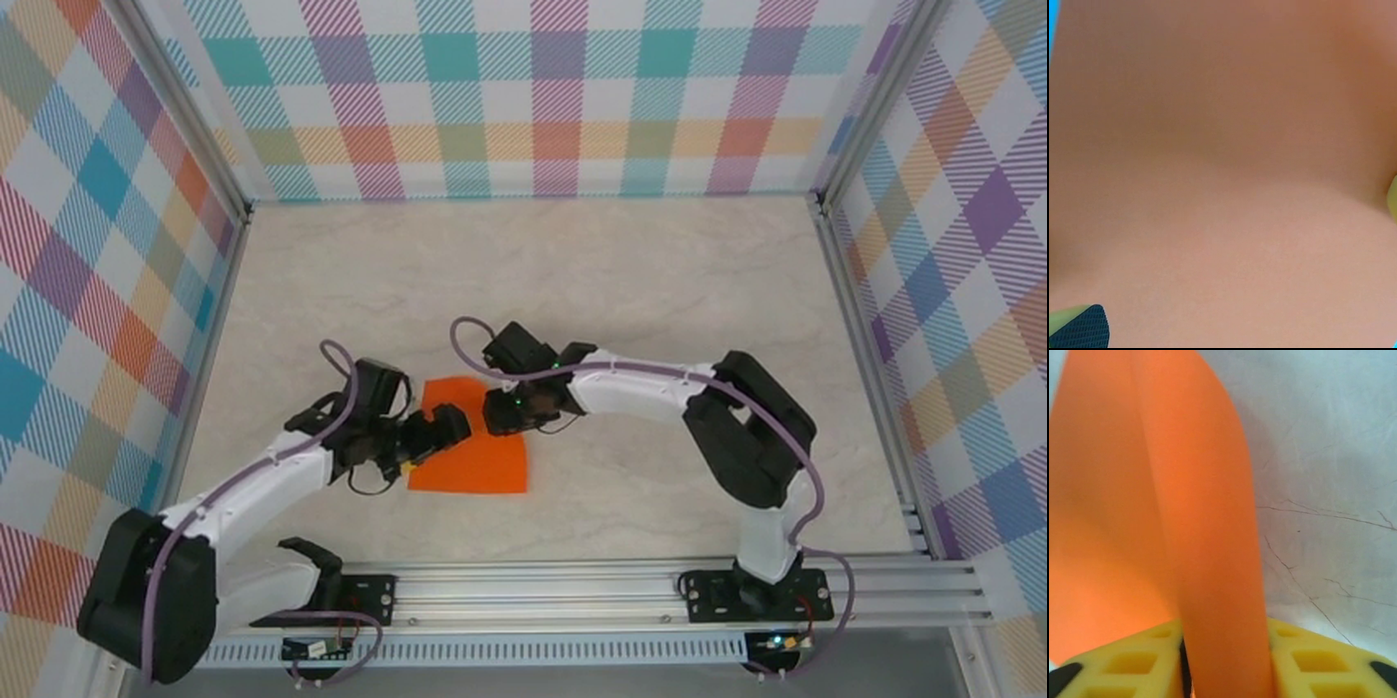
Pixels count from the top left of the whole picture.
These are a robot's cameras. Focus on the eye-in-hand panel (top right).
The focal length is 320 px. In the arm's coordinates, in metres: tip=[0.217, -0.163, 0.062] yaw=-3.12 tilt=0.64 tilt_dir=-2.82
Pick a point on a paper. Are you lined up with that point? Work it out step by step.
Paper: at (1240, 164)
Spot straight below the gripper: (1185, 260)
Error right in the image ≈ 0.022 m
Error up in the image ≈ 0.038 m
Image right, in the arm's axes = (cos(yaw), sin(yaw)) = (cos(-3.12), sin(-3.12)) = (-1.000, -0.022)
Image up, in the arm's axes = (-sin(yaw), cos(yaw)) = (0.022, -1.000)
Move = error right · image right + error up · image up = 0.022 · (-1.000, -0.022) + 0.038 · (0.022, -1.000) = (-0.021, -0.038) m
Target = tip + move = (0.217, -0.163) + (-0.021, -0.038) = (0.196, -0.201) m
Length of the move = √((-0.021)² + (-0.038)²) = 0.043 m
Lined up (within 0.02 m)? 0.043 ≥ 0.02, so no
